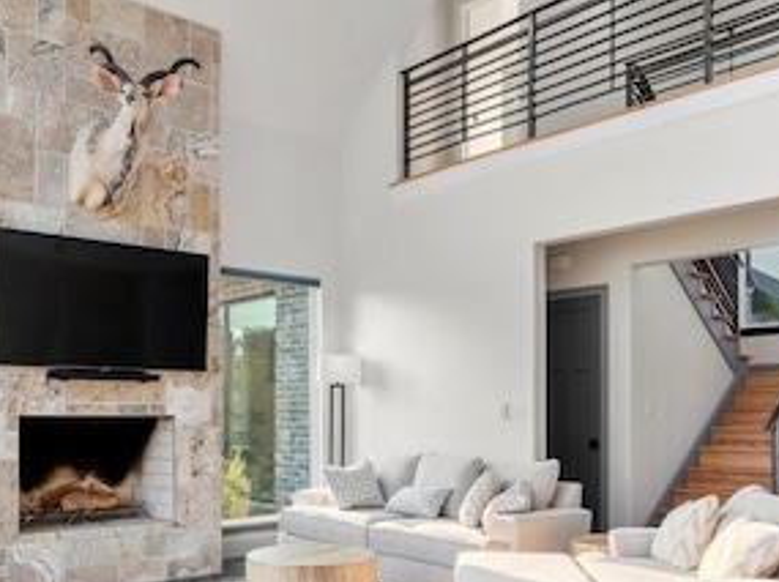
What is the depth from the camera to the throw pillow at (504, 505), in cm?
535.9
